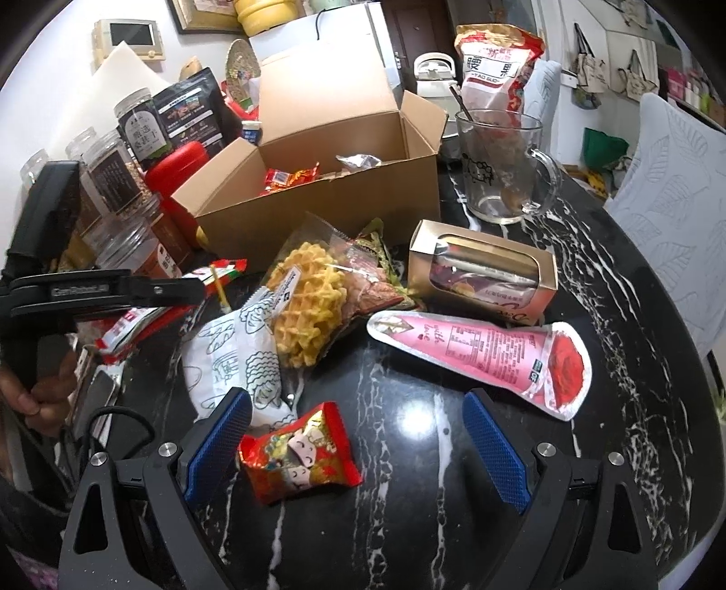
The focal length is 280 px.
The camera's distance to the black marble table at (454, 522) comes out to 0.11 m.
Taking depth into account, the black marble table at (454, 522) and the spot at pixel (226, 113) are 0.58 m apart.
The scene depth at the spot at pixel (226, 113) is 0.35 m.
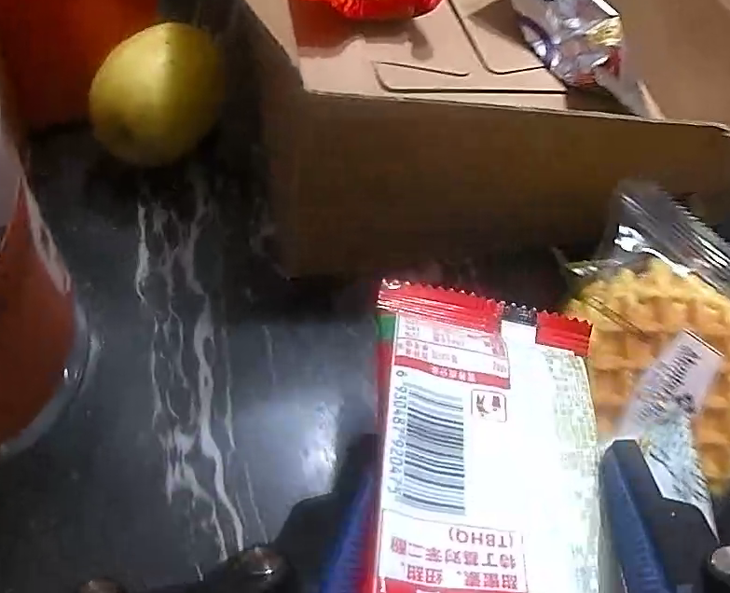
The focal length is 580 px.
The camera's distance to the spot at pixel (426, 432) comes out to 0.12 m.
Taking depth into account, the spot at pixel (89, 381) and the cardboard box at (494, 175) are 0.15 m apart.
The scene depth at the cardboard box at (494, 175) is 0.17 m.
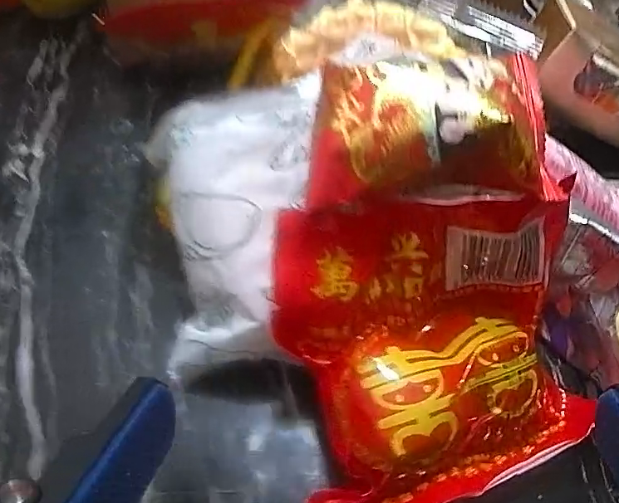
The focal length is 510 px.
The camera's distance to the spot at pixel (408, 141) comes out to 0.11 m.
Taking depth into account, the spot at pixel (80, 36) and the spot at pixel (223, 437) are 0.24 m apart.
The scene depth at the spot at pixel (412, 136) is 0.11 m.
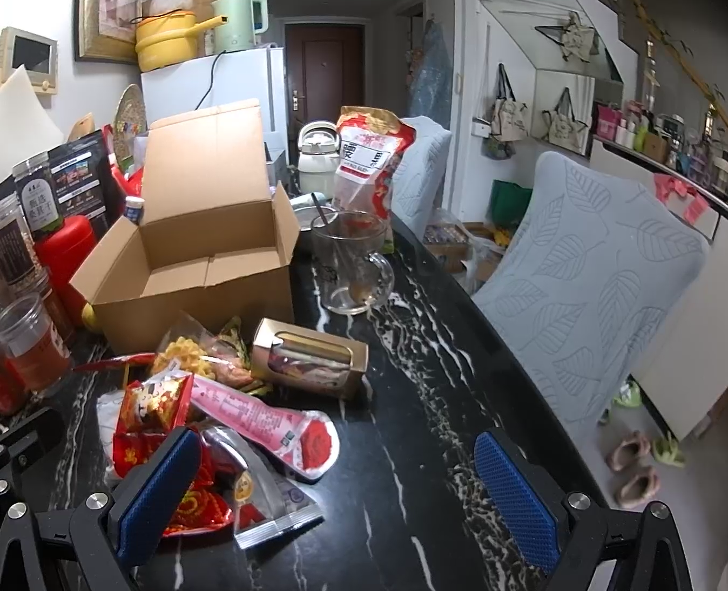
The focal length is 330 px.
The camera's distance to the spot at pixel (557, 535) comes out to 0.05 m.
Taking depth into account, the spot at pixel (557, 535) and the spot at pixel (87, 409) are 0.42 m apart.
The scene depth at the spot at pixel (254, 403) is 0.26 m.
